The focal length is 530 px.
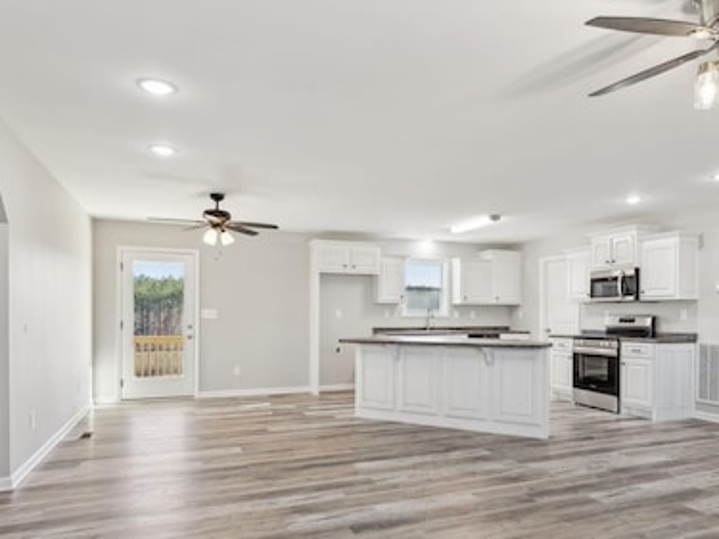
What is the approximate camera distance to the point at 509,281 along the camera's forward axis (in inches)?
351

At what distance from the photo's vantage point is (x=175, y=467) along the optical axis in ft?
13.9

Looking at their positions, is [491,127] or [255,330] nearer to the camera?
[491,127]

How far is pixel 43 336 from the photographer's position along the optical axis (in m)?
4.78

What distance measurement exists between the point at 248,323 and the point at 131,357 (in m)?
1.62

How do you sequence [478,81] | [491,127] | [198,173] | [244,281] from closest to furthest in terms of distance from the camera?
[478,81], [491,127], [198,173], [244,281]

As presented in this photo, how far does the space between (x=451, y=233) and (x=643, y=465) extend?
16.0ft

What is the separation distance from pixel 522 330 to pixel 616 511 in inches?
235

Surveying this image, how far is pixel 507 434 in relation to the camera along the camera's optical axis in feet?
16.6

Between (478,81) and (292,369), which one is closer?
(478,81)

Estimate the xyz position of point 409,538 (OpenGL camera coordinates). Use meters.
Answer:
(0.28, -1.46, -2.75)

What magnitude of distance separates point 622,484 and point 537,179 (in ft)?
9.12

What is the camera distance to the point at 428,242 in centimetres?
898

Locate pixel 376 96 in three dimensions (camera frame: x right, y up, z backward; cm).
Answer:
(12, 98, -319)

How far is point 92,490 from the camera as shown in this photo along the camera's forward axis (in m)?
3.72

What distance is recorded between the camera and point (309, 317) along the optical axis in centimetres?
830

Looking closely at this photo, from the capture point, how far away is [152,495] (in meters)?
3.56

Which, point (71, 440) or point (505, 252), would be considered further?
point (505, 252)

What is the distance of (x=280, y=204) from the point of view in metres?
6.26

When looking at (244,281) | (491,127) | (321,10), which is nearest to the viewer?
(321,10)

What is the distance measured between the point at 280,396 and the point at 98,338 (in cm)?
255

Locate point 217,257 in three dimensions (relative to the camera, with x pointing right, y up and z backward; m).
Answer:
(-2.01, 0.13, -7.99)

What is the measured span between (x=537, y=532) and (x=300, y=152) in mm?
3173
